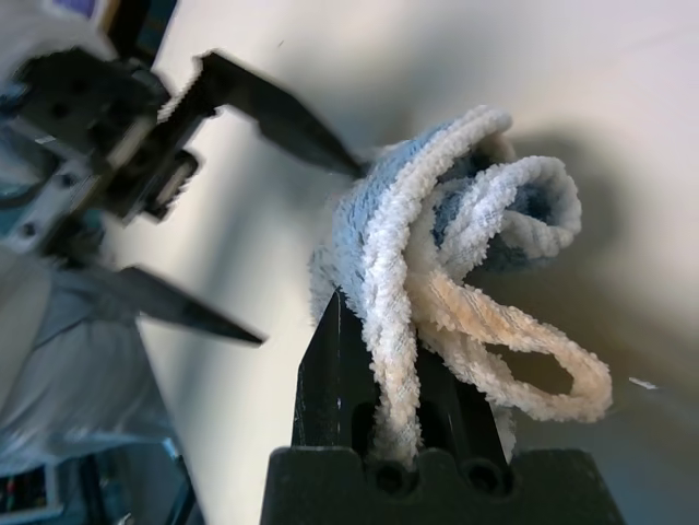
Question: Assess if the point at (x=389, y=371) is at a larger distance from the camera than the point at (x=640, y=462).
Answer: no

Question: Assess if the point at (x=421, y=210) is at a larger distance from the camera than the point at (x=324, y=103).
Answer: no

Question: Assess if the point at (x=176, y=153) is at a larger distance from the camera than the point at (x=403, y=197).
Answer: yes

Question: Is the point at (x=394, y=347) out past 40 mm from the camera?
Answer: yes

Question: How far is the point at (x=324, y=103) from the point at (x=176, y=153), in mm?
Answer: ~111 mm

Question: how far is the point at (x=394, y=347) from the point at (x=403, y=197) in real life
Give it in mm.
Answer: ~32 mm

